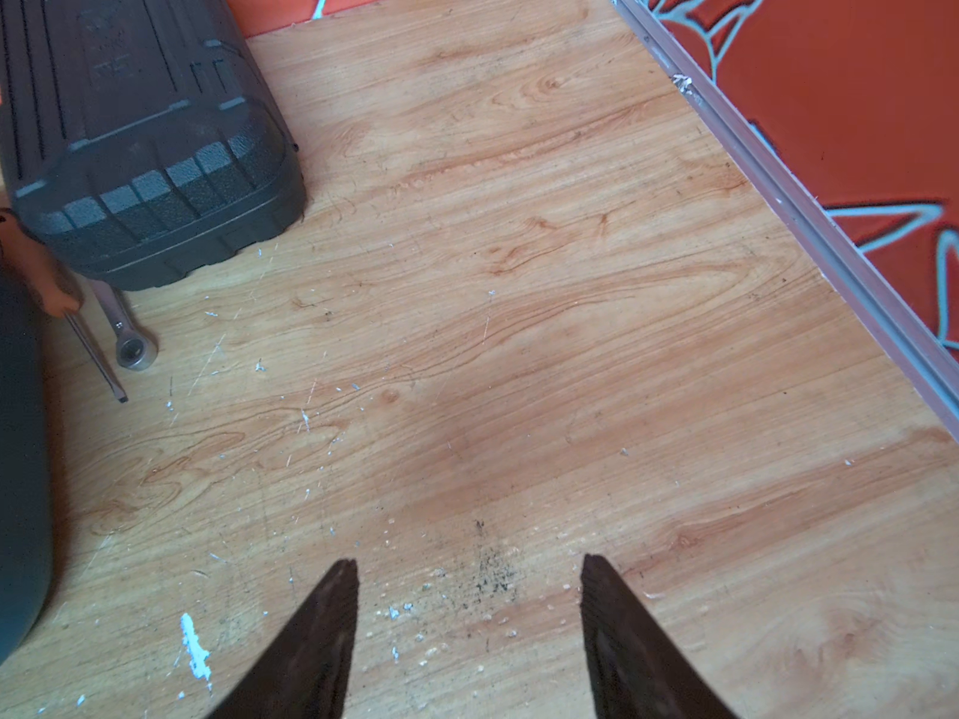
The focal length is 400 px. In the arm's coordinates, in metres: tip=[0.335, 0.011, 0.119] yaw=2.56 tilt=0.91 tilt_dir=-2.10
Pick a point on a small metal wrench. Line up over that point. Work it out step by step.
Small metal wrench: pixel (137, 350)
Spot straight below the gripper: (490, 570)
Offset right in the picture: about -0.208 m
Offset up in the picture: about 0.106 m
Picture right, in the arm's axes = (cos(yaw), sin(yaw)) = (cos(2.56), sin(2.56)) = (-0.836, 0.549)
Picture up, in the arm's axes = (-sin(yaw), cos(yaw)) = (-0.549, -0.836)
Move = offset right * picture right + offset up * picture up = -0.208 * (-0.836, 0.549) + 0.106 * (-0.549, -0.836) = (0.116, -0.203) m
Goal = tip + move = (0.335, 0.011) + (0.116, -0.203) = (0.451, -0.192) m
Distance to move = sqrt(0.116^2 + (-0.203)^2) = 0.234 m
Lined up before moving (within 0.02 m)? 0.234 >= 0.02, so no
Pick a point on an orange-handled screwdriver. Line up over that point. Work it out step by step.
Orange-handled screwdriver: pixel (25, 256)
Spot straight below the gripper: (490, 570)
Offset right in the picture: about -0.286 m
Offset up in the picture: about 0.160 m
Picture right, in the arm's axes = (cos(yaw), sin(yaw)) = (cos(2.56), sin(2.56)) = (-0.836, 0.549)
Picture up, in the arm's axes = (-sin(yaw), cos(yaw)) = (-0.549, -0.836)
Move = offset right * picture right + offset up * picture up = -0.286 * (-0.836, 0.549) + 0.160 * (-0.549, -0.836) = (0.151, -0.291) m
Goal = tip + move = (0.335, 0.011) + (0.151, -0.291) = (0.486, -0.280) m
Distance to move = sqrt(0.151^2 + (-0.291)^2) = 0.328 m
Lined up before moving (within 0.02 m)? 0.328 >= 0.02, so no
